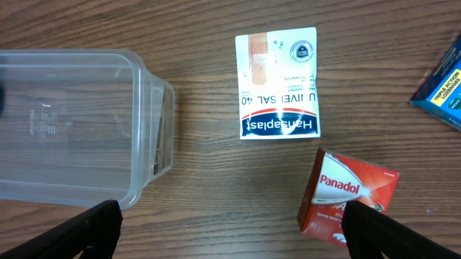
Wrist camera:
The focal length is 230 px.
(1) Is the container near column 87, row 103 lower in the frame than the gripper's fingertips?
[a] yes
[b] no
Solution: [b] no
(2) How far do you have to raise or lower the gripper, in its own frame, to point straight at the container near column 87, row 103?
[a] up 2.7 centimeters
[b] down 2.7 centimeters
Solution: [b] down 2.7 centimeters
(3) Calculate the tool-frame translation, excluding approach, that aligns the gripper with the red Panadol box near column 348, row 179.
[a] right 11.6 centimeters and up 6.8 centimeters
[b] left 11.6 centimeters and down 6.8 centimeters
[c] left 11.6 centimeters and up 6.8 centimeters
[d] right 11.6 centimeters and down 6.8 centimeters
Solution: [d] right 11.6 centimeters and down 6.8 centimeters
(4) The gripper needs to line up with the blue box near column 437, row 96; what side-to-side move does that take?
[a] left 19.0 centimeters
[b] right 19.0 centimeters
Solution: [b] right 19.0 centimeters
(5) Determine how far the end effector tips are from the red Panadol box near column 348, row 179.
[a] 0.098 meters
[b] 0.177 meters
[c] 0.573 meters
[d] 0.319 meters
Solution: [b] 0.177 meters
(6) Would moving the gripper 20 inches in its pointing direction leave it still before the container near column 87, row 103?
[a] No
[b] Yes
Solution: [a] No
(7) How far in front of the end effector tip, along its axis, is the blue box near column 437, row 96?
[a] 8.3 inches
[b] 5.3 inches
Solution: [b] 5.3 inches
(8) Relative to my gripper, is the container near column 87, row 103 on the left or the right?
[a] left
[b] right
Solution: [a] left
